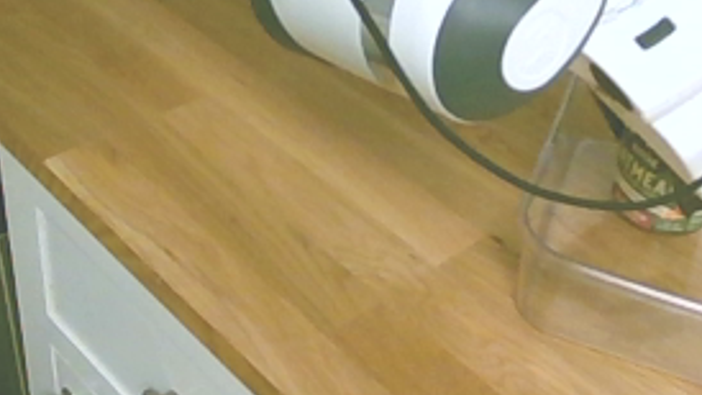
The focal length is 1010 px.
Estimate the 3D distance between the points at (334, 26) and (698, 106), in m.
0.19
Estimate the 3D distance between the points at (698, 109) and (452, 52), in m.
0.16
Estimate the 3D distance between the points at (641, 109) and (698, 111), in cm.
3.3
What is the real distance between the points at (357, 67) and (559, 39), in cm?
10.0
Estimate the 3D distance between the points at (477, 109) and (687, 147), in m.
0.13
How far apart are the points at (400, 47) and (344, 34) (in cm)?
4.2
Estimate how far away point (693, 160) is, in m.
0.53
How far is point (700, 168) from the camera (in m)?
0.54
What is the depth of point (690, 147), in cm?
52.6
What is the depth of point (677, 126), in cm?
52.2
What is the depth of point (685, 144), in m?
0.53
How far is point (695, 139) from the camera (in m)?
0.52
